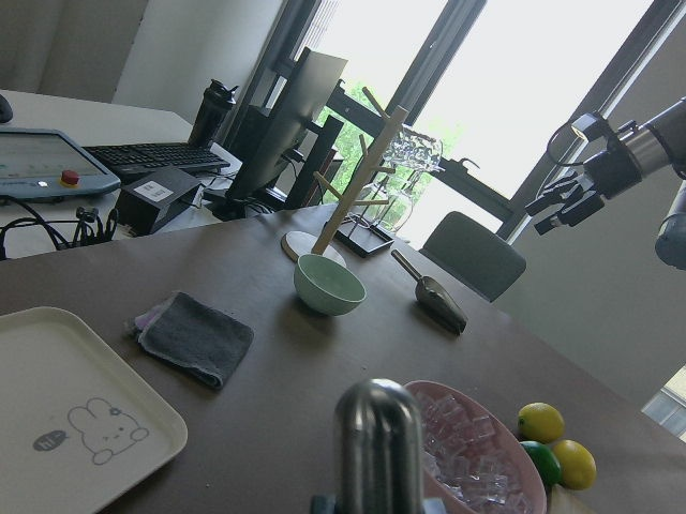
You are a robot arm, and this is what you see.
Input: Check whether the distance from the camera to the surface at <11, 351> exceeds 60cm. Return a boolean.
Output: false
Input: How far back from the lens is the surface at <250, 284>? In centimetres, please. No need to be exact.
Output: 81cm
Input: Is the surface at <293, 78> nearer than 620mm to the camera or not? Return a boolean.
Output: false
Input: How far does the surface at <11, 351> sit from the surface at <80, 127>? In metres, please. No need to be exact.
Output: 0.91m
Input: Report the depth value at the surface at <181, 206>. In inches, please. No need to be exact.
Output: 43in
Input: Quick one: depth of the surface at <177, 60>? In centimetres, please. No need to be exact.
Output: 236cm
